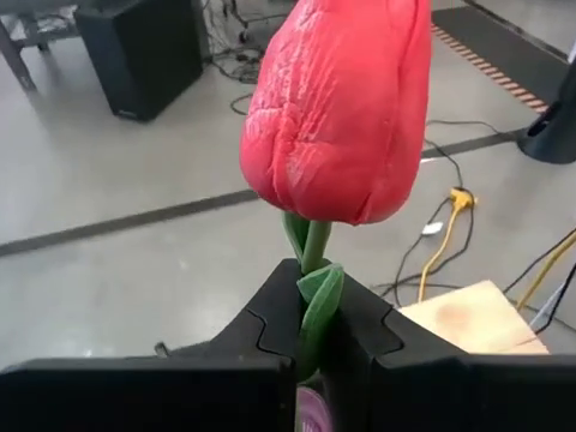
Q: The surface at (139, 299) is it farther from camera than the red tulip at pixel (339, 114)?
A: Yep.
